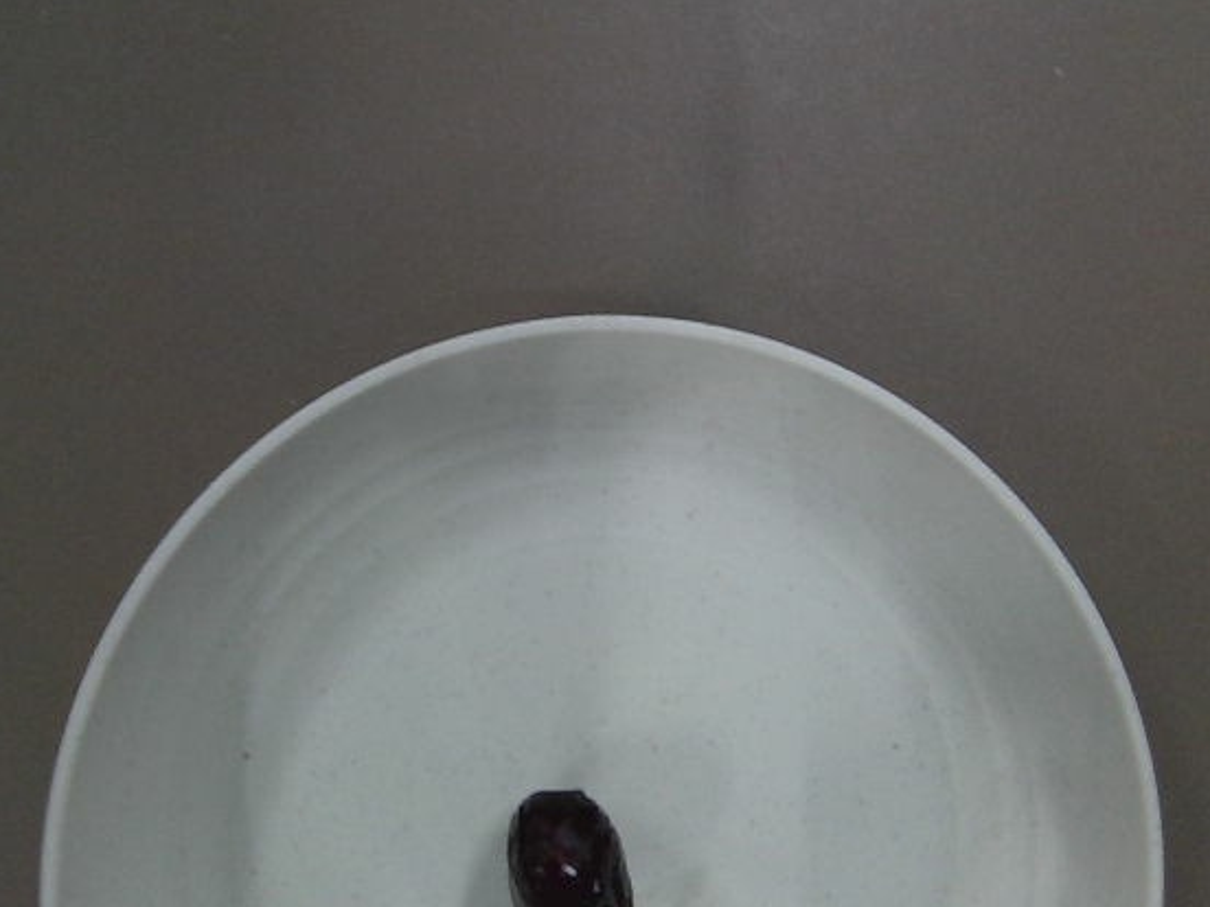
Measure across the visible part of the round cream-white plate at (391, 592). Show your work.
Actual size ≈ 19.8 cm
Edge pixels: (86, 673), (1123, 673)
Size in the image = 1123 - 86 = 1037 px
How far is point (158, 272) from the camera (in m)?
0.23
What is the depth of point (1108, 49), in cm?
23.6
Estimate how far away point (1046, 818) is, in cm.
21.0
